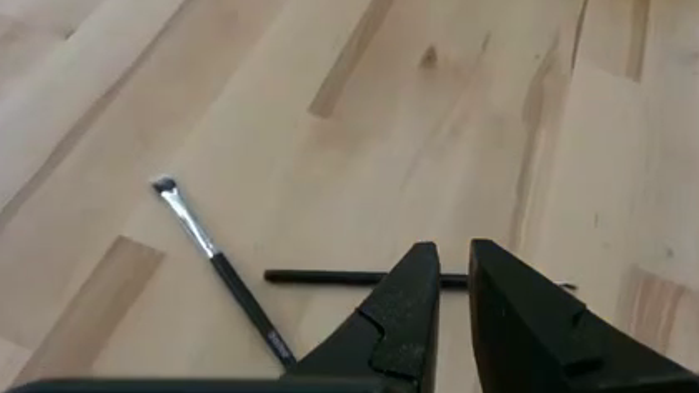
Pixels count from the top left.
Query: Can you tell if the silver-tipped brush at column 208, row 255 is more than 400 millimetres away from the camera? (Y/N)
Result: N
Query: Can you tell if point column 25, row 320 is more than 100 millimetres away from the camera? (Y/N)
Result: Y
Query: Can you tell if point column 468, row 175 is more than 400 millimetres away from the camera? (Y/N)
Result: N
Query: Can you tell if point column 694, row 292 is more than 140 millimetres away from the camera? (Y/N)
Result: Y
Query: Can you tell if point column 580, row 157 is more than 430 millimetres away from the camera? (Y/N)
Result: N
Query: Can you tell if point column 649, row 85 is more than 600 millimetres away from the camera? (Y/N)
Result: N
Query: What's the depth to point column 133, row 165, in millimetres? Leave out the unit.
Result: 255
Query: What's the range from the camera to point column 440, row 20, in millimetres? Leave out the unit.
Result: 318
